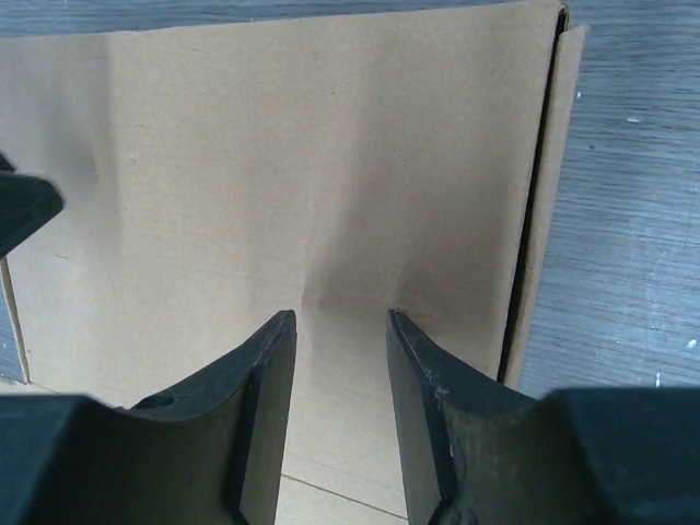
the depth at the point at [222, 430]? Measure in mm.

~63 millimeters

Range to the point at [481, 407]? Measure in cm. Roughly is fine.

~7 centimeters

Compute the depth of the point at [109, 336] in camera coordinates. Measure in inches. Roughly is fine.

~8 inches

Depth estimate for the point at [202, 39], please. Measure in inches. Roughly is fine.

~6 inches

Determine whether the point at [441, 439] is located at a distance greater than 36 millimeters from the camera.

Yes

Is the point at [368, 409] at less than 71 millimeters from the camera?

No

